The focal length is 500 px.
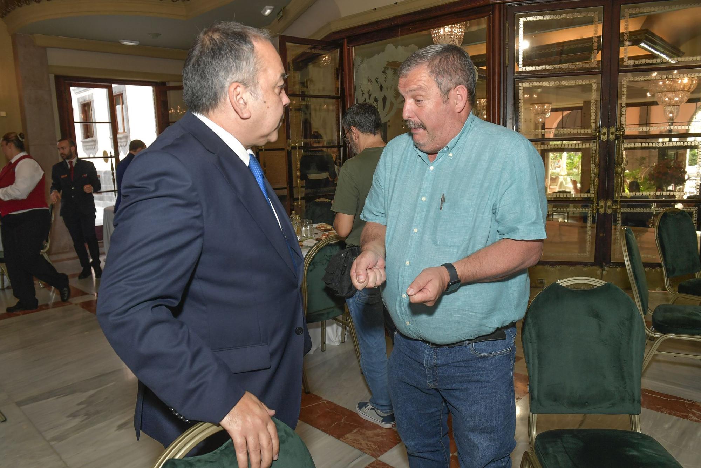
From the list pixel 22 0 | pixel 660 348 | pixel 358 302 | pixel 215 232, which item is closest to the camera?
pixel 215 232

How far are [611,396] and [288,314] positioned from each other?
3.70 feet

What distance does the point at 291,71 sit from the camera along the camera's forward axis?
522 cm

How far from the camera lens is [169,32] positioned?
7.74 metres

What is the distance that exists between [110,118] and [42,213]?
4.16 m

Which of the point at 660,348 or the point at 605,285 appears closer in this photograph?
the point at 605,285

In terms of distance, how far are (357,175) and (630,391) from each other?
147 centimetres

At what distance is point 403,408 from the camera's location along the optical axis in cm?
163

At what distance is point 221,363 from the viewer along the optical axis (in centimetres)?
99

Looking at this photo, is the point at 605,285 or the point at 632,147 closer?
the point at 605,285

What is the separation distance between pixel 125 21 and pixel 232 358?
7.42 meters

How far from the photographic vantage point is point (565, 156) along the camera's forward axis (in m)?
4.95

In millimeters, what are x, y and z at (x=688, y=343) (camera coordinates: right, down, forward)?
(2418, 783, 3553)

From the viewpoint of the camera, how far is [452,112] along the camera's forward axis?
144 cm

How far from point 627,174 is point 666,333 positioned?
2501 mm

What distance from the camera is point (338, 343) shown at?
3.82 m

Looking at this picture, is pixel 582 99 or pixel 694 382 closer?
pixel 694 382

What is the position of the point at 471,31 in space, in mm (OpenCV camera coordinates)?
(1198, -2000, 4902)

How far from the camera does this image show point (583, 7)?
15.2 feet

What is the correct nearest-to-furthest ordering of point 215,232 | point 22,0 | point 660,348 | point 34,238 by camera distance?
point 215,232, point 660,348, point 34,238, point 22,0

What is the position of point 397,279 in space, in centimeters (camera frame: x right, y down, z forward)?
(15, 14, 153)

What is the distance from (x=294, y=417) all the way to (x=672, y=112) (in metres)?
4.89

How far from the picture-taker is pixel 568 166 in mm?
4965
